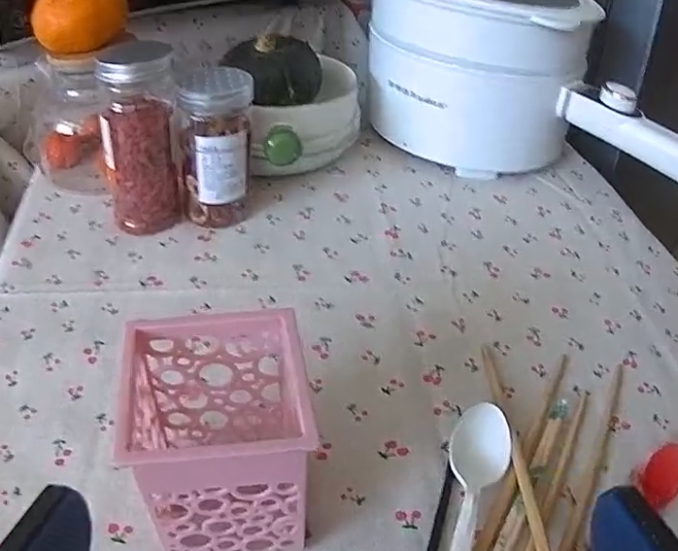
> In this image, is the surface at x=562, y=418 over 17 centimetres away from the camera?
Yep
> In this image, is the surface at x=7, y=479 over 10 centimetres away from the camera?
Yep
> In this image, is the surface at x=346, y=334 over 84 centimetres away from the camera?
Nope
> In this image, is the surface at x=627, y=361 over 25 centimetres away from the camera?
Yep
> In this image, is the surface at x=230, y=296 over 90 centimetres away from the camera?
Nope
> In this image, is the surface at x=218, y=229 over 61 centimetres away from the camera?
Nope
